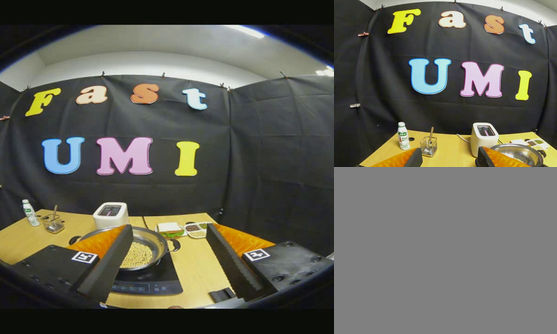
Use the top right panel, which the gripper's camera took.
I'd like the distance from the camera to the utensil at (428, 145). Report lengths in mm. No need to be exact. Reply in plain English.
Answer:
The depth of the utensil at (428, 145) is 519 mm.
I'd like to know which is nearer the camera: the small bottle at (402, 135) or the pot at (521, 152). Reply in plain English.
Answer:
Measured from the camera, the closer of the small bottle at (402, 135) and the pot at (521, 152) is the pot.
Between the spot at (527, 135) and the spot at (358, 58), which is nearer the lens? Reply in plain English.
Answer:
Checking the spot at (358, 58) against the spot at (527, 135), the one with less depth is the spot at (527, 135).
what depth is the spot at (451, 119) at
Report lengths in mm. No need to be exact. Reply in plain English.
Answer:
Along the camera's viewing axis, the spot at (451, 119) is 923 mm out.
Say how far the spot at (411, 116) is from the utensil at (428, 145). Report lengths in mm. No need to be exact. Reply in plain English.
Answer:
The real-world distance between the spot at (411, 116) and the utensil at (428, 145) is approximately 445 mm.
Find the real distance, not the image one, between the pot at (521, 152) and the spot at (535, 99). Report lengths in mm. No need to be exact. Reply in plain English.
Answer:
A straight line from the pot at (521, 152) to the spot at (535, 99) would be 703 mm long.
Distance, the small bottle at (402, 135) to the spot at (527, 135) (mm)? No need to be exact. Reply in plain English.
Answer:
The segment joining the small bottle at (402, 135) and the spot at (527, 135) has a length of 921 mm.
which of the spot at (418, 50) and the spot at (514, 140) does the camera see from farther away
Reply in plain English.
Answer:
In terms of distance to the camera, between the spot at (418, 50) and the spot at (514, 140) the larger belongs to the spot at (418, 50).
